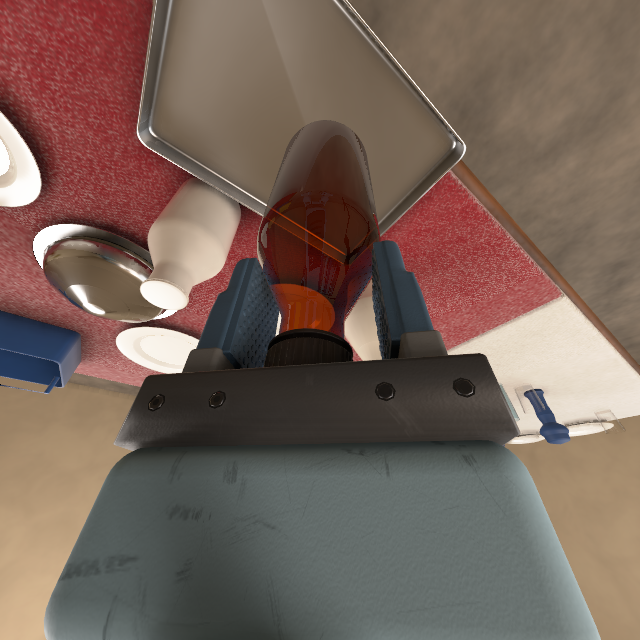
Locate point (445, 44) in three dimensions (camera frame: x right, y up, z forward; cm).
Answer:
(40.1, 87.9, 82.1)

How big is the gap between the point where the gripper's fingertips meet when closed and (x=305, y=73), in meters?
0.341

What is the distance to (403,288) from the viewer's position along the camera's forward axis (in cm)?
9.0

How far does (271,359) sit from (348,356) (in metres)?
0.025

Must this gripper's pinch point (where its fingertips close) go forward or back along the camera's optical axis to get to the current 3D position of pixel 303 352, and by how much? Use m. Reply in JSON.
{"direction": "back", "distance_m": 0.051}

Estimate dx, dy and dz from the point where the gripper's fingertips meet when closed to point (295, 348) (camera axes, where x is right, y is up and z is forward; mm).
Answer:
(-8, -29, -50)

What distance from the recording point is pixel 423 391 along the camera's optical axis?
0.060m

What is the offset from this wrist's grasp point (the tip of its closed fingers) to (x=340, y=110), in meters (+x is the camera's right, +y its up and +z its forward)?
(0.028, 0.262, 0.216)

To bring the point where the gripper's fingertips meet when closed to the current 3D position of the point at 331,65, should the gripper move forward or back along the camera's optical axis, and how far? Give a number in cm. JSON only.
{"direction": "forward", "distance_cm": 18.2}

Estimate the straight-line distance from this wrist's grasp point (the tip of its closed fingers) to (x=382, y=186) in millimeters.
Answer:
370

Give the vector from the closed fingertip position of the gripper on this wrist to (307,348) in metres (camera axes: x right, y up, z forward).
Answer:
(-0.004, -0.029, -0.050)

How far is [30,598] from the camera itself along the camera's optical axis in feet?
6.675

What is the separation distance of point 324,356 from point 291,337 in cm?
1.4

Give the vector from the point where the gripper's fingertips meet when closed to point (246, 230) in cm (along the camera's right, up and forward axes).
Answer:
(-14.1, 15.2, 36.4)

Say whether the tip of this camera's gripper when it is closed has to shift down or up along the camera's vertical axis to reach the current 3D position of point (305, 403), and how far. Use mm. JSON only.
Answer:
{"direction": "down", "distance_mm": 40}

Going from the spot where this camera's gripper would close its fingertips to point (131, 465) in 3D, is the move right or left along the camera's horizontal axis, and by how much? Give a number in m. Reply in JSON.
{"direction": "left", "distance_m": 0.044}

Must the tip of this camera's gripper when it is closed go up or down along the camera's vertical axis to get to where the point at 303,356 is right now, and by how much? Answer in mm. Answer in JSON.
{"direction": "down", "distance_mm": 31}

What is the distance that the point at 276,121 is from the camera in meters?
0.355

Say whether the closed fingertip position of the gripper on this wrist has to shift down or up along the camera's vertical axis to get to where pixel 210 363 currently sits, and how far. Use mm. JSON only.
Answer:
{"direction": "down", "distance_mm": 34}
